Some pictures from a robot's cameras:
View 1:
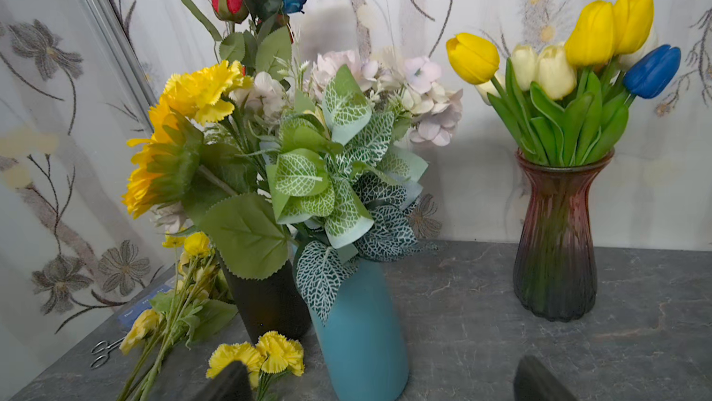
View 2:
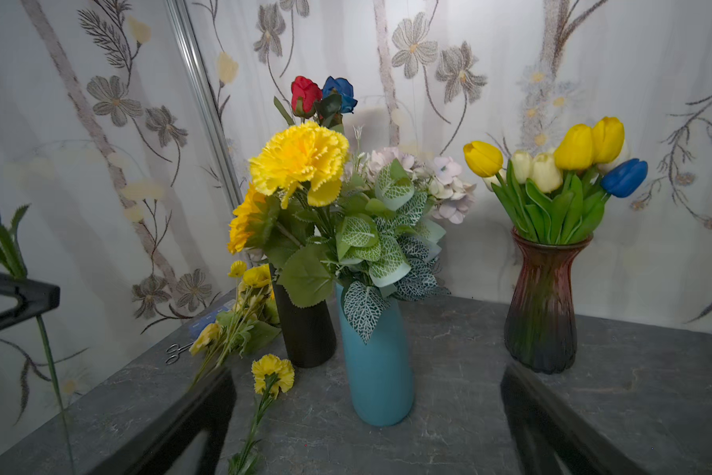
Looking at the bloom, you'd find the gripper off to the left in this shot.
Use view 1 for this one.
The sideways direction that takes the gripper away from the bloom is left.
